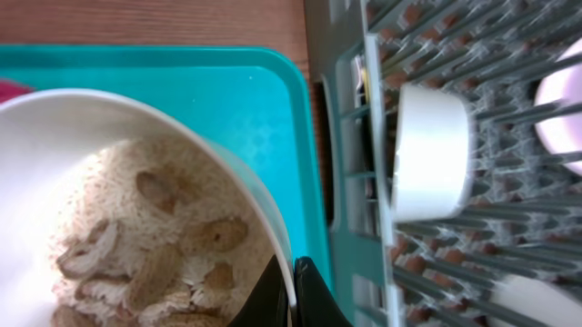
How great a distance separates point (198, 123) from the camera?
28.7 centimetres

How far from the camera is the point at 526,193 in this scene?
1.256 ft

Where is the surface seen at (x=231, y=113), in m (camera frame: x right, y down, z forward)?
(-0.060, -0.050, 0.296)

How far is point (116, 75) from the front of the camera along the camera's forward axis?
26.9 centimetres

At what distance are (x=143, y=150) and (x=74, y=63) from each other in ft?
0.70

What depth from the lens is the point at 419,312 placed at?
0.33m

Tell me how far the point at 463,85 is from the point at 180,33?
0.34 meters

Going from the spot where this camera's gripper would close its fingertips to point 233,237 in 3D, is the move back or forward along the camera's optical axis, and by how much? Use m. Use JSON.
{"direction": "forward", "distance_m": 0.018}

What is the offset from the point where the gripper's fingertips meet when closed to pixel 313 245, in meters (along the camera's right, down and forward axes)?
(0.023, 0.050, 0.209)

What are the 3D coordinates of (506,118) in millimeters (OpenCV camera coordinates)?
(275, -59, 376)

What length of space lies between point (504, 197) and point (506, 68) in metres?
0.17

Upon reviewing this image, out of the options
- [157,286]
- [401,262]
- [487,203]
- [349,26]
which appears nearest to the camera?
[157,286]

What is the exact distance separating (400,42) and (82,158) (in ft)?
1.12

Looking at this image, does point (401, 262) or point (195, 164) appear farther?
point (401, 262)

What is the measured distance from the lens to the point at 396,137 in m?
0.21

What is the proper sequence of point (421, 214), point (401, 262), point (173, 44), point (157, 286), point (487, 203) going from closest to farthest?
point (157, 286) → point (421, 214) → point (173, 44) → point (401, 262) → point (487, 203)

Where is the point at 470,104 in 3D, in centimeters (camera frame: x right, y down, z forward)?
(22.1, -7.4, 36.3)

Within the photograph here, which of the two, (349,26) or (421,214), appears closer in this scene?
(421,214)

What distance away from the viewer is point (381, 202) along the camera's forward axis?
0.741ft

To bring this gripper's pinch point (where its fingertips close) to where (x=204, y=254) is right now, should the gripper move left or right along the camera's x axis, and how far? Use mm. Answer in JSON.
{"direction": "left", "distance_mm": 33}

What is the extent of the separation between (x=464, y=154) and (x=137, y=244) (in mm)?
210

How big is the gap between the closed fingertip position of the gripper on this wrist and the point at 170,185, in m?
0.06

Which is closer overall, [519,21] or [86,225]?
[86,225]

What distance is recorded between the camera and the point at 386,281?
0.743 feet

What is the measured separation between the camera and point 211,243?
0.11 m

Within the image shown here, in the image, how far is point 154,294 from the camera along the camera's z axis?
0.10m

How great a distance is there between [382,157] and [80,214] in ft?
0.62
